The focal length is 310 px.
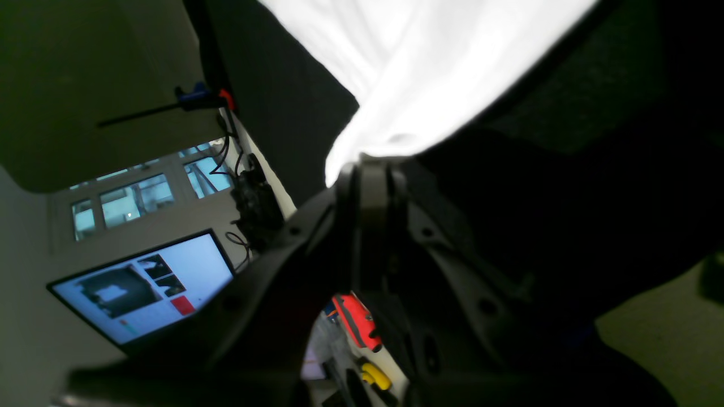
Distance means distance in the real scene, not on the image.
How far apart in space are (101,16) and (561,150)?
0.77 meters

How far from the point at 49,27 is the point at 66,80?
90mm

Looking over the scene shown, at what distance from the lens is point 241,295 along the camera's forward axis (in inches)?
2.69

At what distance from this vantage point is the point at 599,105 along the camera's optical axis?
88mm

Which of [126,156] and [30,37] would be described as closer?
[30,37]

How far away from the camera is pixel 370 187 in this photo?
10.3 cm

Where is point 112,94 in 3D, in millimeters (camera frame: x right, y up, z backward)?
(-518, 229, -616)

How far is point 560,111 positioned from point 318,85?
0.18m

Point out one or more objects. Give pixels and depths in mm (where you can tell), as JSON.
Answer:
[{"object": "lit monitor", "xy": [146, 282], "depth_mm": 869}, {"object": "t-shirt", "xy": [429, 68]}]

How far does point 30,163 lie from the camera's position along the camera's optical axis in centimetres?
61.6

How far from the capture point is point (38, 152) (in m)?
0.61

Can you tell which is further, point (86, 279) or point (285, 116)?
point (86, 279)

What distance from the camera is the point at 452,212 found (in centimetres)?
15.9

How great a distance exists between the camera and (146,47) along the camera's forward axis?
0.60 meters

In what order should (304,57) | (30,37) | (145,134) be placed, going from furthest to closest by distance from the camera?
1. (145,134)
2. (30,37)
3. (304,57)

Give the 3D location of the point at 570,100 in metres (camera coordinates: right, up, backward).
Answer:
(0.062, 0.033, -0.093)

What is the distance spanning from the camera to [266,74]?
336 mm

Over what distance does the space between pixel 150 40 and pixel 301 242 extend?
73.4cm
